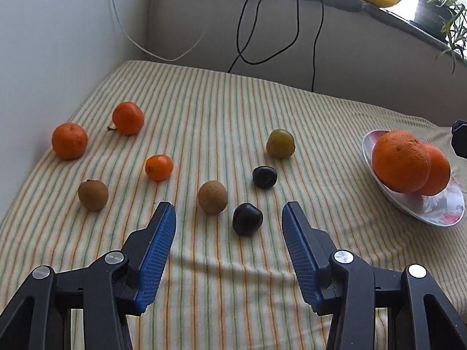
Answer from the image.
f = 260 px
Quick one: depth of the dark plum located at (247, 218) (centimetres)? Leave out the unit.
20.1
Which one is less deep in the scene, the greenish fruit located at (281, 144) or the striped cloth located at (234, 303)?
striped cloth
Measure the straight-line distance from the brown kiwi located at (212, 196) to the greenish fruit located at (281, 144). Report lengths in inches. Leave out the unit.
4.4
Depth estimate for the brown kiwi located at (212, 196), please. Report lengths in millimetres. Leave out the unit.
206
